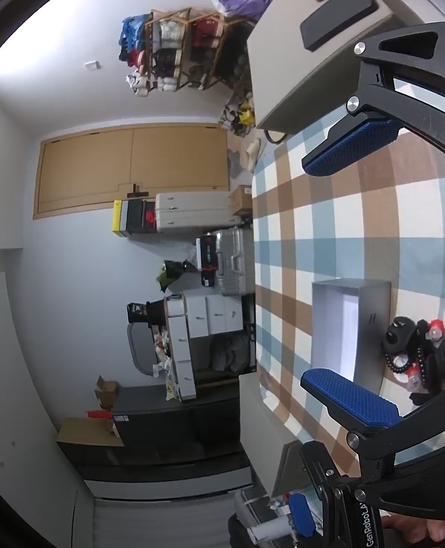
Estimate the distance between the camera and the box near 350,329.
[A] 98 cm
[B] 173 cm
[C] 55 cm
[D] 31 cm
[D] 31 cm

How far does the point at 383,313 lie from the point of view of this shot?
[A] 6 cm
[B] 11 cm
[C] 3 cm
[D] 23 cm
[D] 23 cm

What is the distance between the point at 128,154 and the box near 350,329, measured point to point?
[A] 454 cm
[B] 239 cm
[B] 239 cm

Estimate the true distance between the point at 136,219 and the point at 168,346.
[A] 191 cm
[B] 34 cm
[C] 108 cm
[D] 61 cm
[C] 108 cm

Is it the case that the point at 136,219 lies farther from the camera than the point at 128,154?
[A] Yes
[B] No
[B] No

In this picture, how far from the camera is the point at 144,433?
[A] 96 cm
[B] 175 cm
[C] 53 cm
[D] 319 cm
[B] 175 cm

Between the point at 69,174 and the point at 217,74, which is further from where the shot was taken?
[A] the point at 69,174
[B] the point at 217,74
[A] the point at 69,174

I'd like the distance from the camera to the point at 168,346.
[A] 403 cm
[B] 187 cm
[B] 187 cm

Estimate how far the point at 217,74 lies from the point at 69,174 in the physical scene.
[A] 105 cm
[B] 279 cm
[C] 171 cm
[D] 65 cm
[C] 171 cm

